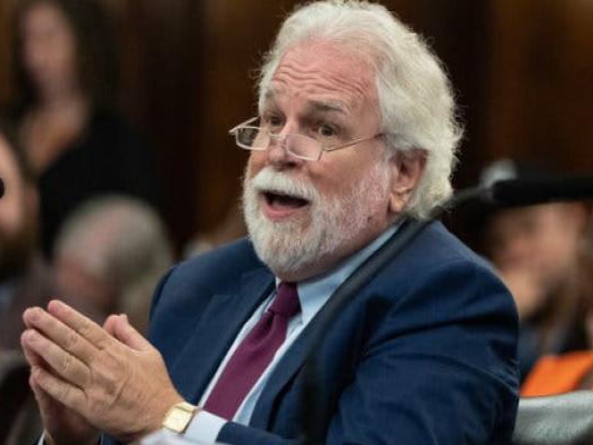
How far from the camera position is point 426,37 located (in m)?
12.3

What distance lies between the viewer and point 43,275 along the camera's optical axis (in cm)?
886

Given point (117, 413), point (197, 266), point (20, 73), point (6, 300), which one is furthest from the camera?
point (20, 73)

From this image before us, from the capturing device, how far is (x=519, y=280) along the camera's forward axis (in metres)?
10.6

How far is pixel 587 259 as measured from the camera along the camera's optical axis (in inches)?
350

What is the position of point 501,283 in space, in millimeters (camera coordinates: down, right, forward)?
(101, 340, 5447)

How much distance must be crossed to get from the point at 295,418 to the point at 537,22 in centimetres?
776

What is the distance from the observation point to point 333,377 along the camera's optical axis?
538cm

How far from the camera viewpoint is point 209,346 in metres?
5.93

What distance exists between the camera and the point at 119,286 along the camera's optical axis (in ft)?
31.5

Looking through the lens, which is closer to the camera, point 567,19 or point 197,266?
point 197,266

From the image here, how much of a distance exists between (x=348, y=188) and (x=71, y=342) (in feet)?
2.54

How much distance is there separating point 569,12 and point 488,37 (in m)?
0.33

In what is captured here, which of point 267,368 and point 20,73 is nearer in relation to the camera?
point 267,368

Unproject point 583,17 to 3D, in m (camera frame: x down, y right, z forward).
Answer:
(-0.81, 1.13, 12.93)

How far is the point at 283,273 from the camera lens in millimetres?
5793

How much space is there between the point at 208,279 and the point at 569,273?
13.4 ft

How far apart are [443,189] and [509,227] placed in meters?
5.07

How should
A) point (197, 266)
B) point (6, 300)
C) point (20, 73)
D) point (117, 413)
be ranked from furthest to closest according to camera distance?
point (20, 73), point (6, 300), point (197, 266), point (117, 413)

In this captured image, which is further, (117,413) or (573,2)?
(573,2)

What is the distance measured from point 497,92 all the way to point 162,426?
7934 millimetres

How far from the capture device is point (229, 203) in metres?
12.9

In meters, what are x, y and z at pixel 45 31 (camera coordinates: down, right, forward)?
(-0.65, -0.85, 11.09)
